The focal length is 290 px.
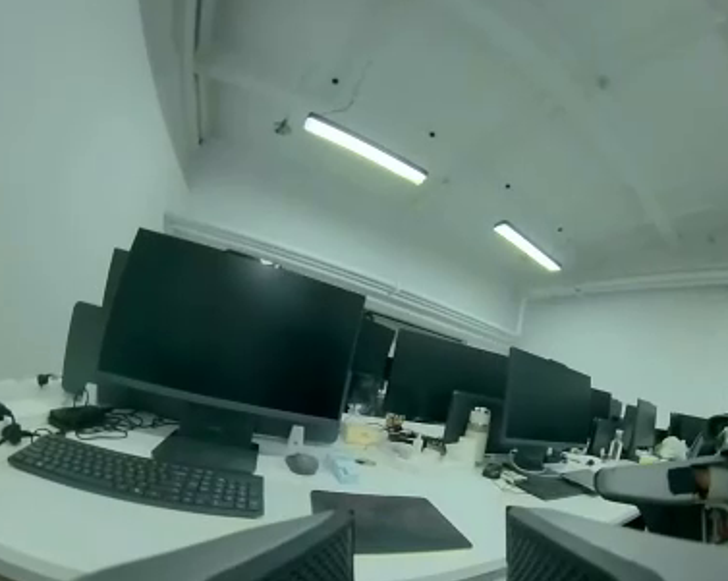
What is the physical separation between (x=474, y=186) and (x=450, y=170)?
1.160 feet

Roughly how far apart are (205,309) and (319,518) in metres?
0.610

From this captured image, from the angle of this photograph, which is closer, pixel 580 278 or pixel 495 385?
pixel 495 385

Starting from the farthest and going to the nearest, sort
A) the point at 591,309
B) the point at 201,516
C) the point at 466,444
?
1. the point at 591,309
2. the point at 466,444
3. the point at 201,516

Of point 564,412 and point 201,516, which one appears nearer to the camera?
point 201,516

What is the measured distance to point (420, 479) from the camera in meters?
0.638

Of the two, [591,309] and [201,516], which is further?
[591,309]

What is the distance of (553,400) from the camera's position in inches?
33.11

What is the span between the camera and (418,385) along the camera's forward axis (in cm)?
114.7

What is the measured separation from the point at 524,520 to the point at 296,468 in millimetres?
614

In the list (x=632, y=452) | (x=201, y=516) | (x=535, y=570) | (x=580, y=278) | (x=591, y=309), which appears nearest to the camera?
(x=535, y=570)

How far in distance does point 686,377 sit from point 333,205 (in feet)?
15.938

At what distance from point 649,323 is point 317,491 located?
423.0 centimetres

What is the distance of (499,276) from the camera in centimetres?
448.5

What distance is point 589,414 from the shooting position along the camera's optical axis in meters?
0.899

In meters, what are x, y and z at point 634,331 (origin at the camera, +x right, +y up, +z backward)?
(3.444, -0.329, -2.739)

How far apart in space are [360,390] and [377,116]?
2.951 metres

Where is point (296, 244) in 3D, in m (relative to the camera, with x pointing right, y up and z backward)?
(-0.831, 0.578, -3.750)

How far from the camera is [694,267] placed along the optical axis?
229.0 centimetres

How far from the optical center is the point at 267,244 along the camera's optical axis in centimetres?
358.1

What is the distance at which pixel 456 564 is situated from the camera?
0.281m

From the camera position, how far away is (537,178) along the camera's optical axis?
296.2 cm

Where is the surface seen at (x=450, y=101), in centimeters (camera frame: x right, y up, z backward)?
(72.9, 186.0, -262.3)
